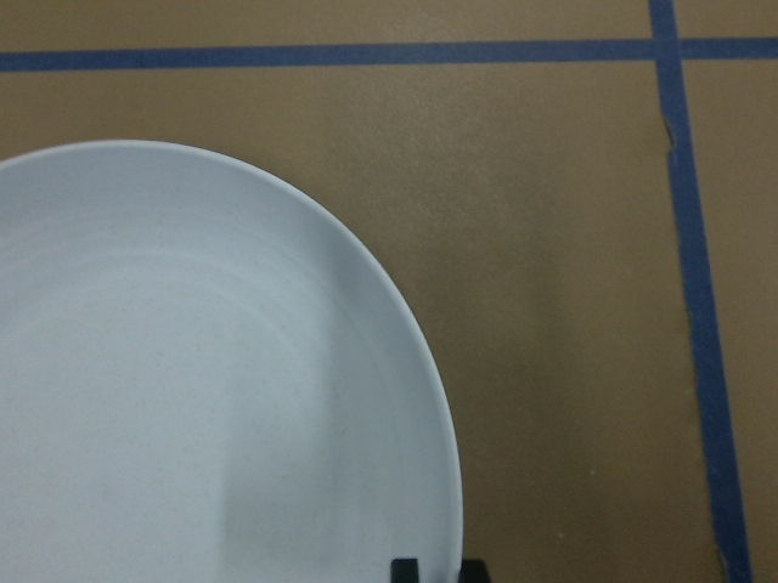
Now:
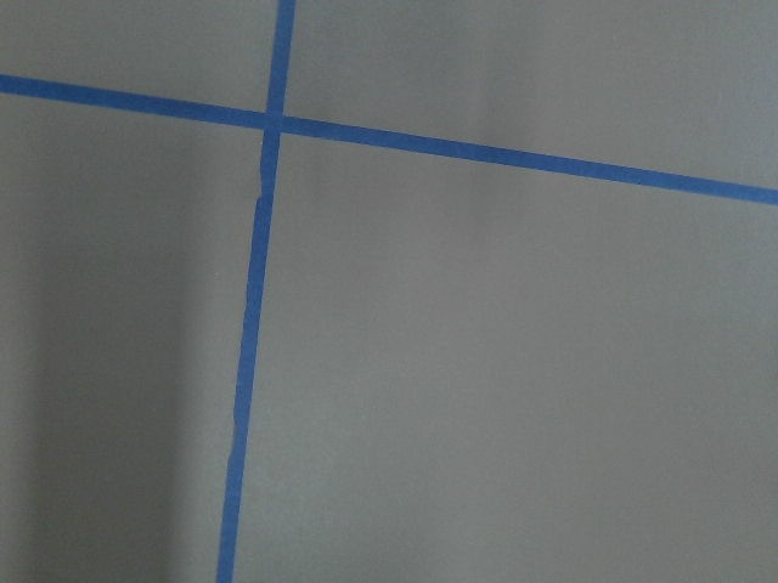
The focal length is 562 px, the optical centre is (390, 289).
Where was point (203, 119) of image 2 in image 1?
[569, 57]
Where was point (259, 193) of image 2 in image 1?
[674, 142]
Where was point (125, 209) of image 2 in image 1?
[473, 187]
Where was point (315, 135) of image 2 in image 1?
[738, 54]
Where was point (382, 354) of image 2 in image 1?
out of view
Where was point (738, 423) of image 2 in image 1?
out of view
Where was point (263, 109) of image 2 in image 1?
[650, 34]
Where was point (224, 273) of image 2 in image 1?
[644, 268]
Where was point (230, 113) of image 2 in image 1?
[605, 44]
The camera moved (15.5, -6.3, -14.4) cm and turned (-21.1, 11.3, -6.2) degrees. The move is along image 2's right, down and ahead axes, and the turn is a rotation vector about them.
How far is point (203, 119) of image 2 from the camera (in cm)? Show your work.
Match in image 1: (569, 57)
Lens distortion: small
Without the rotation = (569, 57) rotated by (21.1, -11.3, 6.2) degrees = (522, -199)
Shift in x = 522 − 203 = 319 px
Pixels from centre = 522 − 390 = 132 px
Depth = (focal length × move right − pixels from centre × move ahead) / shift = (562 × 15.5 − 132 × (-14.4)) / 319 = (8711 − (-1900.8)) / 319 = 10611.8 / 319 = 33.3 cm
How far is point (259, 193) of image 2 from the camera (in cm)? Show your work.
Match in image 1: (674, 142)
Lens distortion: small
Without the rotation = (674, 142) rotated by (21.1, -11.3, 6.2) degrees = (606, -59)
Shift in x = 606 − 259 = 347 px
Pixels from centre = 606 − 390 = 216 px
Depth = (focal length × move right − pixels from centre × move ahead) / shift = (562 × 15.5 − 216 × (-14.4)) / 347 = (8711 − (-3110.4)) / 347 = 11821.4 / 347 = 34.1 cm
